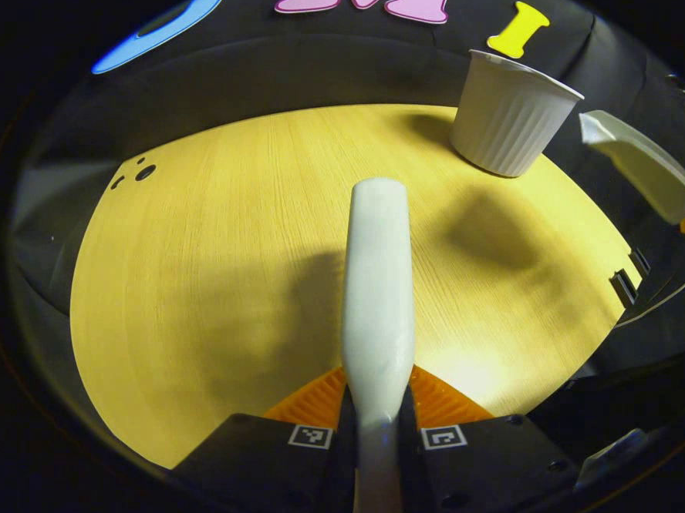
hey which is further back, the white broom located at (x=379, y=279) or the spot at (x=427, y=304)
The spot at (x=427, y=304) sits farther back.
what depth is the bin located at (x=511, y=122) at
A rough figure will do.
Looks like 27 cm.
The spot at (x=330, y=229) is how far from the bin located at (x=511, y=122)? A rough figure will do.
That's roughly 34 cm.
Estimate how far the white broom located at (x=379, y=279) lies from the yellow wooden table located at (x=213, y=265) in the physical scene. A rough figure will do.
roughly 23 cm
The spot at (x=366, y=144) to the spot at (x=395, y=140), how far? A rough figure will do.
About 6 cm.
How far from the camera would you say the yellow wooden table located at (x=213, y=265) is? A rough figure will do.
27 cm or so.
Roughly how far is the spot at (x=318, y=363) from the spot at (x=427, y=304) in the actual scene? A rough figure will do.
About 13 cm.
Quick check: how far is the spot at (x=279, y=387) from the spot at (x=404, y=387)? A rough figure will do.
Roughly 15 cm in a straight line.
